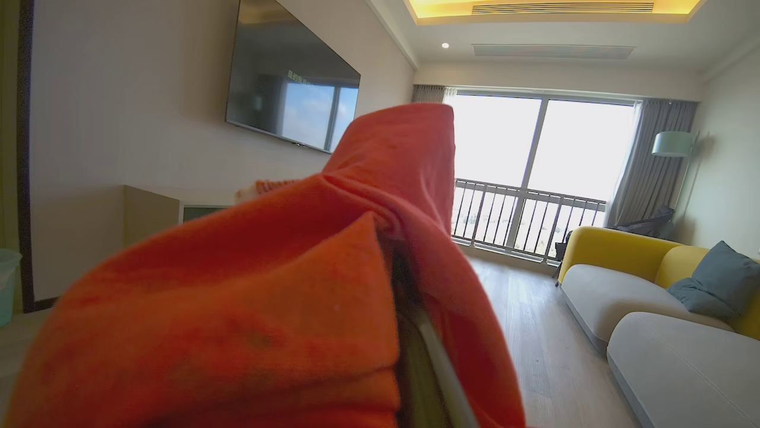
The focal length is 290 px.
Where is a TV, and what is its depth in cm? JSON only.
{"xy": [294, 82], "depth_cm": 178.8}
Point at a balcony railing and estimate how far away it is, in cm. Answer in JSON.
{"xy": [510, 219], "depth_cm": 345.3}
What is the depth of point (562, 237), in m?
3.253
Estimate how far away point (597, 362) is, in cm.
141.8
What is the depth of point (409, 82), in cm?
355.7
